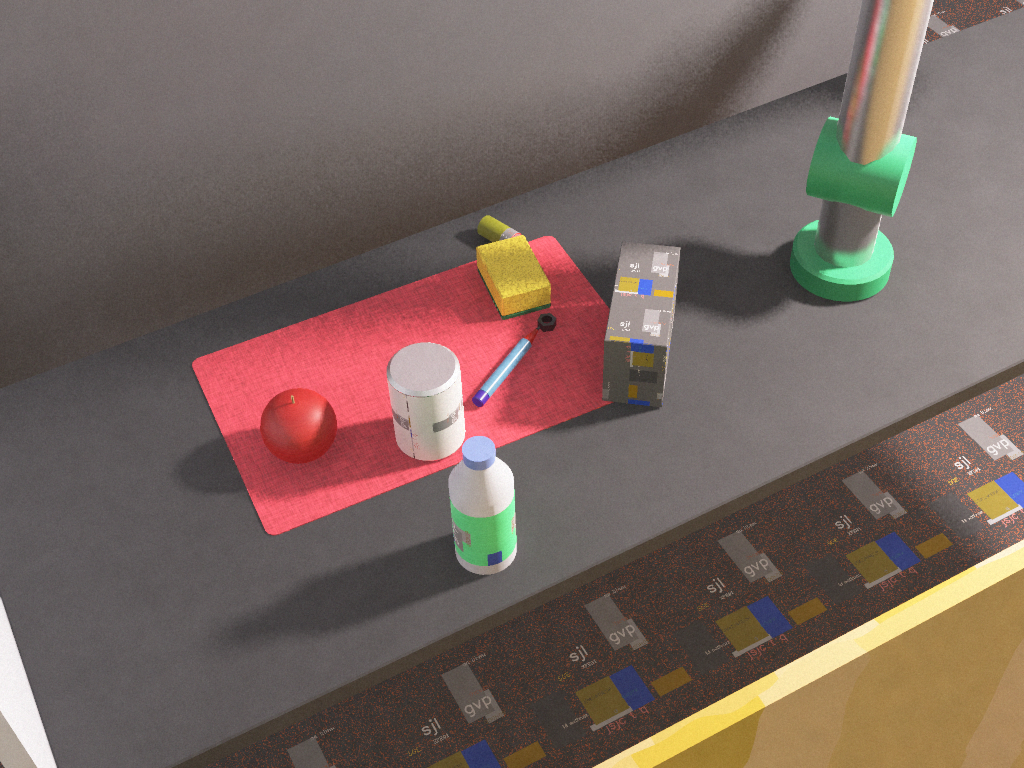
How far apart are point (x=800, y=355) and the bottle @ (x=483, y=509) in real space, point to point, in meters? Leave out the unit. Answer: 0.46
Quick one: how much further out is point (x=179, y=355) than the bottle @ (x=483, y=509), in meters? Leave out the unit. Answer: 0.29
Can you measure the can @ (x=426, y=401) to the battery @ (x=495, y=229), in meters? Leave out the unit. Answer: 0.35
Of the battery @ (x=495, y=229) and the can @ (x=426, y=401), which is a longer way from the camera? Answer: battery
what is distance of point (x=834, y=284) to the camera
Give it in meters. Leave out the unit. Answer: 1.51
